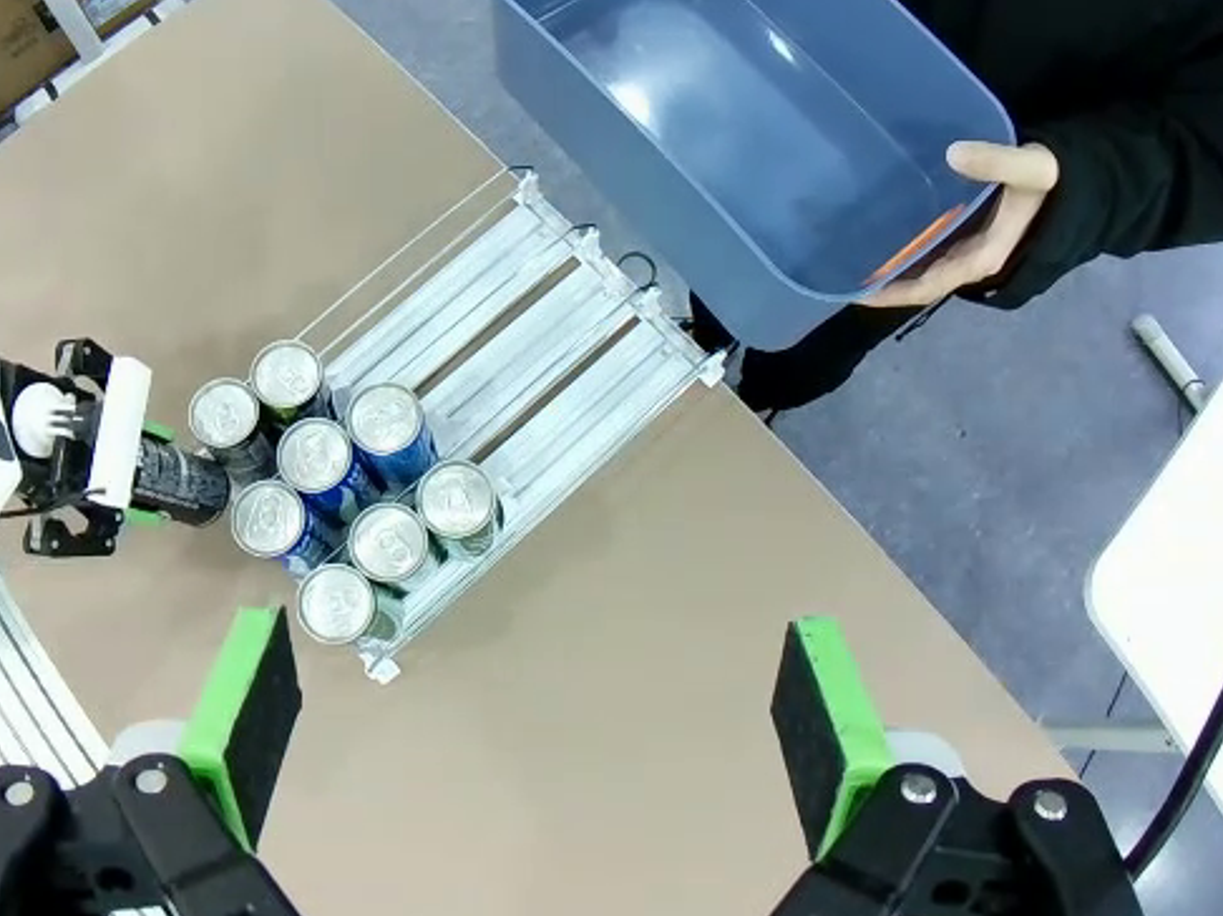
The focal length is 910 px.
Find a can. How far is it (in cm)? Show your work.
Pixel: (386, 421)
Edge pixels: (361, 451), (424, 419)
Span in pixels = √((424 - 361)² + (451 - 419)²) = 71 px
Physical span ≈ 4.7 cm
Distance = focal length · physical span / span in pixels = 910 · 4.7 / 71 = 60.2 cm
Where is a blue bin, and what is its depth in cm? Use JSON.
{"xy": [743, 94], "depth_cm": 55.3}
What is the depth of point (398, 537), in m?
0.576
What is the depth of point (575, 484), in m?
0.726
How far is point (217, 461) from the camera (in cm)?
64.6
